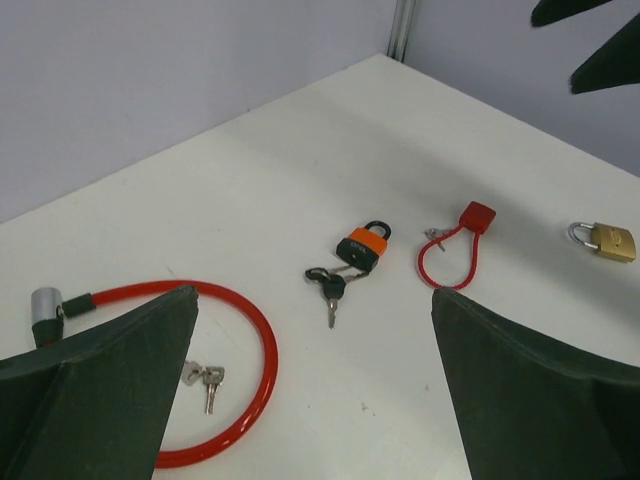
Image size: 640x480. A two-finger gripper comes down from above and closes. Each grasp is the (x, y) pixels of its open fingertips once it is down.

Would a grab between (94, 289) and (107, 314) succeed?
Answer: Yes

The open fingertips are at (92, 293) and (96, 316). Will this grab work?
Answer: Yes

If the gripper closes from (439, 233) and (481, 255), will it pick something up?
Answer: No

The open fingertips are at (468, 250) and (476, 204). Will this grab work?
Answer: Yes

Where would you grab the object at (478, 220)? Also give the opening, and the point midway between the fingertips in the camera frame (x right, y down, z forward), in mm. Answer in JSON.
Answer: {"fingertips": [[451, 215], [493, 236]], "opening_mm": 55, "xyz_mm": [184, -24, 475]}

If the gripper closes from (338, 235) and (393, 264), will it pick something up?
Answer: Yes

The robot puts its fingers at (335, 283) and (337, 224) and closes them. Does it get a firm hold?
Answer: No

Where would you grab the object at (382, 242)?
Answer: [[336, 238], [387, 266]]

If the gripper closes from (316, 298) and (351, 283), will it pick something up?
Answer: Yes

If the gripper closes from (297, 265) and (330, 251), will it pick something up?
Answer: No

